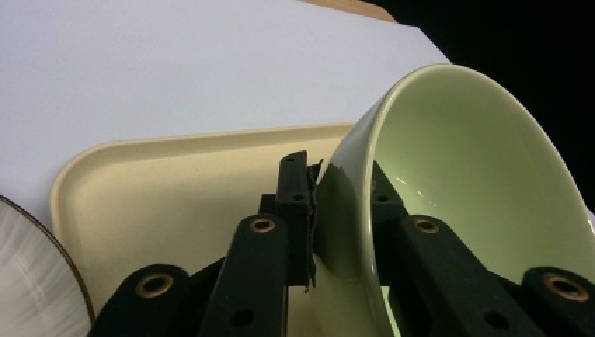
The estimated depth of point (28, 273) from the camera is 114 mm.
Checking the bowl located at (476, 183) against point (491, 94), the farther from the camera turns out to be the bowl located at (476, 183).
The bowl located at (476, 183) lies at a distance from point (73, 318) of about 202 mm.
